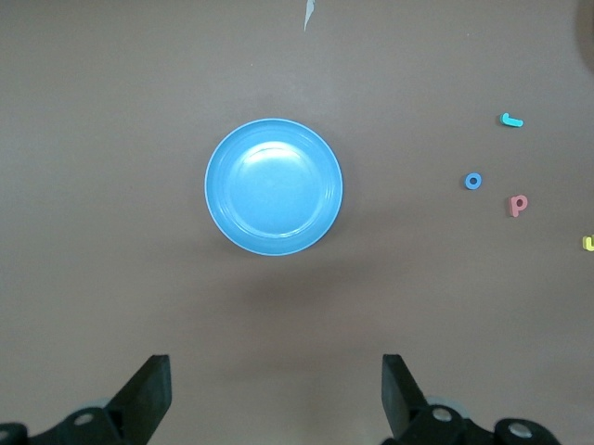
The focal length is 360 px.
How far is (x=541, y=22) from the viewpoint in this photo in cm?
50.6

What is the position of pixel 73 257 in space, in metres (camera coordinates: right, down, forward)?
(-0.348, 0.047, 0.550)

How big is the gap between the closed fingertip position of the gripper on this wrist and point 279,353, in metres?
0.45

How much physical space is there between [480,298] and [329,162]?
1.093 feet

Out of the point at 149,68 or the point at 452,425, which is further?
the point at 149,68

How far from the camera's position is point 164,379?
144mm

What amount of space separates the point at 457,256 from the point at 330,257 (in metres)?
0.20

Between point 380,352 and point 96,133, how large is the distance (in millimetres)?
555

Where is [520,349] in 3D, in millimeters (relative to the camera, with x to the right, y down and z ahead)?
(371, 208, 600)

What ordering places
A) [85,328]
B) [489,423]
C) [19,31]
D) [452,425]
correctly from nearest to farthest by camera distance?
[452,425]
[19,31]
[85,328]
[489,423]

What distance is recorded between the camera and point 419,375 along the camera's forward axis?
0.60 m

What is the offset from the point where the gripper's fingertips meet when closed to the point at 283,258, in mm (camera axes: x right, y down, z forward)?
(-15, -13, 395)

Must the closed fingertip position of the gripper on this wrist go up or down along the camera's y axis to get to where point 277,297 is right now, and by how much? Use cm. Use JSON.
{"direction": "down", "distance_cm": 5.0}

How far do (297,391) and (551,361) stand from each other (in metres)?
0.43

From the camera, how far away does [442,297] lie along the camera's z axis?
0.58 meters

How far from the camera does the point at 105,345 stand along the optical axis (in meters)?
0.58

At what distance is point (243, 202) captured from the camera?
1.758 feet

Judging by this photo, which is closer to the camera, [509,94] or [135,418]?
[135,418]

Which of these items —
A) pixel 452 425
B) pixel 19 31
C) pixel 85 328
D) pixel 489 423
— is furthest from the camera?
pixel 489 423

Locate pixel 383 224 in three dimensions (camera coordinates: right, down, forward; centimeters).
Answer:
(12.9, -0.3, 55.5)

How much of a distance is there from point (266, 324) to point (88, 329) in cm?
28.6

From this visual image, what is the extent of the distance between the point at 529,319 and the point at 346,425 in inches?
13.98

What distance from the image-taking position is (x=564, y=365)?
608mm

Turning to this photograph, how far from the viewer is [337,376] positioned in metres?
0.60

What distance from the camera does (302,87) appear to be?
0.51m

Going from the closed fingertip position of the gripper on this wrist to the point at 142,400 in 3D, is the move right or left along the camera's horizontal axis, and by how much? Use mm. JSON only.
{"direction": "left", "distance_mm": 44}
